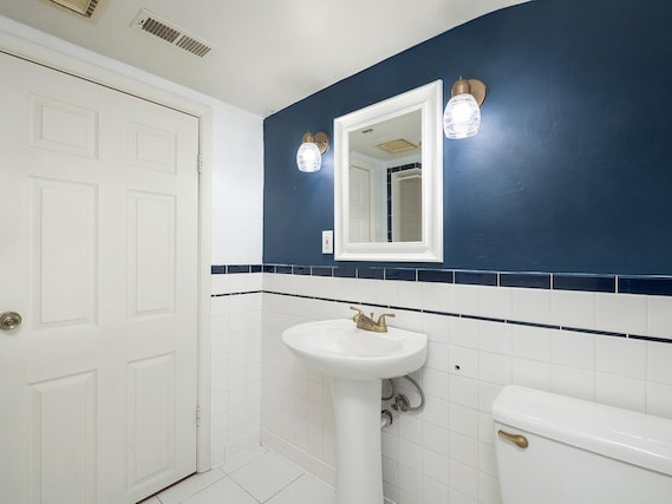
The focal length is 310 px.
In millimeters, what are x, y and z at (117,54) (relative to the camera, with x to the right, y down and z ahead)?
(-1003, -906, 1433)

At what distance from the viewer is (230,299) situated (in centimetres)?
187

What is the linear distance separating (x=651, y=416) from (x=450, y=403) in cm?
59

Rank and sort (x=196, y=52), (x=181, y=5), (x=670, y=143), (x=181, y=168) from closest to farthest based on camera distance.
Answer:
(x=670, y=143), (x=181, y=5), (x=196, y=52), (x=181, y=168)

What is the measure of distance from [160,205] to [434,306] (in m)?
1.43

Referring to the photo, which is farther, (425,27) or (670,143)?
(425,27)

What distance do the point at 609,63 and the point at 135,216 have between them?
1964 mm

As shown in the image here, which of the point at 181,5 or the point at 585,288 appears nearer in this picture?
the point at 585,288

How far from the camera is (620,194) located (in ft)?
3.03

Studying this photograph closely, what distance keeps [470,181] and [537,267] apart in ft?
1.31

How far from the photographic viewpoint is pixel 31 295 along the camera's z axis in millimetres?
1261

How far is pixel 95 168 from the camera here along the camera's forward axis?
1.40m

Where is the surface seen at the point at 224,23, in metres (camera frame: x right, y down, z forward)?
(-0.44, -0.92, 1.24)

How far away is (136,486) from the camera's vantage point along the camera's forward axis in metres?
1.51

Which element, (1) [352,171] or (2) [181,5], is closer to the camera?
(2) [181,5]

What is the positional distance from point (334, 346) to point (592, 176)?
1170 mm

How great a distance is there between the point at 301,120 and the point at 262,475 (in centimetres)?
204

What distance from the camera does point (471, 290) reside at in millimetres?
1192

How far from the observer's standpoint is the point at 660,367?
0.87 meters

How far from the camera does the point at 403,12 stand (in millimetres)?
1165

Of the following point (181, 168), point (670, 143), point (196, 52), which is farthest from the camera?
point (181, 168)

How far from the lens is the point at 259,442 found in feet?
6.55

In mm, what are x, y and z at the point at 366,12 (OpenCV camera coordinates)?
(118, -912, 1168)
